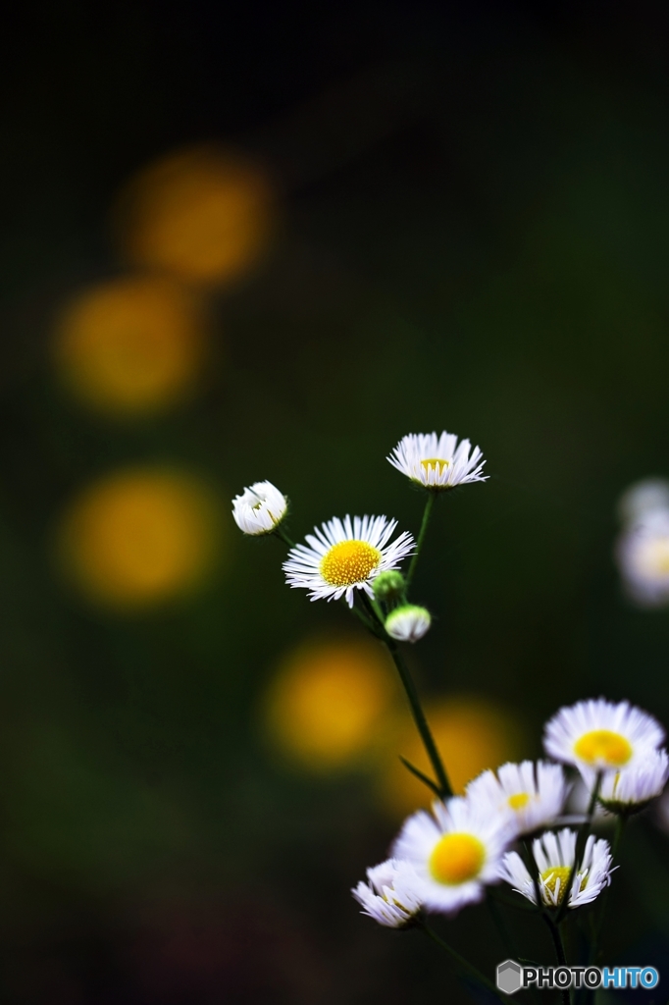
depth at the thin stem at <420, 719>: 0.151 metres
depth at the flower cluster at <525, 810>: 0.134 metres
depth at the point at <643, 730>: 0.150 metres
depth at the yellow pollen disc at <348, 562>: 0.163 metres
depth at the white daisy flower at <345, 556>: 0.165 metres
